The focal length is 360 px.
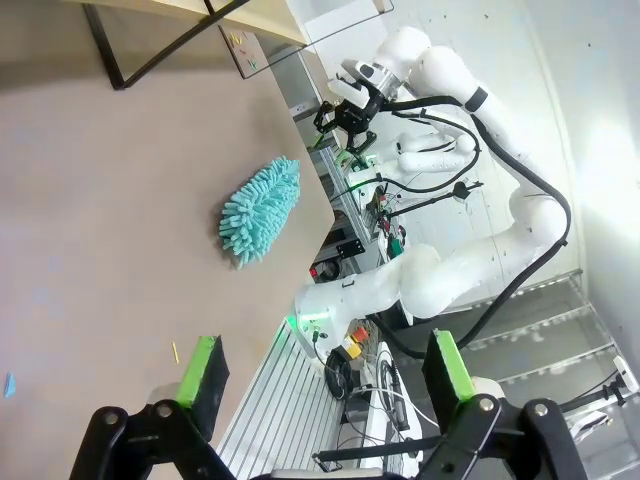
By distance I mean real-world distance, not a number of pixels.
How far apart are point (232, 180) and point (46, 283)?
37.9 cm

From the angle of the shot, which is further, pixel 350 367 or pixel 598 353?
pixel 598 353

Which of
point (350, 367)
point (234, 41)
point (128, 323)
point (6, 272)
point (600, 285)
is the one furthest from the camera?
point (600, 285)

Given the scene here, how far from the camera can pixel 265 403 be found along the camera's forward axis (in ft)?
2.32

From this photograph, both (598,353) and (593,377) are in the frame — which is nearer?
(593,377)

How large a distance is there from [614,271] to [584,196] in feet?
2.19

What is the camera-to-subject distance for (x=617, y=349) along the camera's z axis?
2.18 m

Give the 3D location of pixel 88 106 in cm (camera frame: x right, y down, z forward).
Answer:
(-26.7, -16.0, 33.8)

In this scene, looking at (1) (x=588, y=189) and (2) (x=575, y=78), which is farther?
(1) (x=588, y=189)

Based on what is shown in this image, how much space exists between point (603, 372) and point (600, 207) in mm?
1297

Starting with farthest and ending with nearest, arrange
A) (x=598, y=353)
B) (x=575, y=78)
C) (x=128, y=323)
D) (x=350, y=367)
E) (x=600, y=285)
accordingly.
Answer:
(x=600, y=285) > (x=598, y=353) > (x=575, y=78) > (x=350, y=367) > (x=128, y=323)

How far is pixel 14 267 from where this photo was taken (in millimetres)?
225

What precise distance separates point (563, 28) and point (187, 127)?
2560 mm

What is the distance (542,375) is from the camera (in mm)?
2361

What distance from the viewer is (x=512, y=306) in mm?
3110

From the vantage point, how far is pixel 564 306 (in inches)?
110.79

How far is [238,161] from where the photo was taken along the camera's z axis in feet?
2.06

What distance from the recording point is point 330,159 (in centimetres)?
182.9

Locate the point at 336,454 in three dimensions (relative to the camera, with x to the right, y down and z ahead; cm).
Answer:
(3.2, 40.4, 62.1)

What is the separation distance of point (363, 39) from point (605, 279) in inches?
107.62

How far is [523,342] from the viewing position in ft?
8.90

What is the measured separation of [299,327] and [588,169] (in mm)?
2584

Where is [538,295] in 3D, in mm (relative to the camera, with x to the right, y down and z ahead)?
(2134, 490, 3075)
